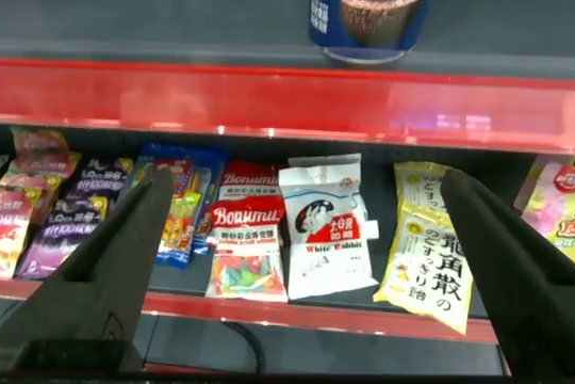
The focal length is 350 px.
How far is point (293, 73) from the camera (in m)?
0.201
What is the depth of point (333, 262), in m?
0.546
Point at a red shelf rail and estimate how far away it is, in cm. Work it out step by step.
Location: (326, 105)
Edges: (278, 136), (281, 68)
Apparent span = √((281 − 278)² + (136 − 68)²) = 68 px
Actual span ≈ 4.0 cm
Distance = focal length × actual span / apparent span = 350 × 4.0 / 68 = 20.6 cm
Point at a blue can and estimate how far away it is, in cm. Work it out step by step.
Location: (351, 25)
Edges: (310, 32), (420, 32)
Apparent span = 420 − 310 = 110 px
Actual span ≈ 6.1 cm
Distance = focal length × actual span / apparent span = 350 × 6.1 / 110 = 19.4 cm
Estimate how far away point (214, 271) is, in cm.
56.0
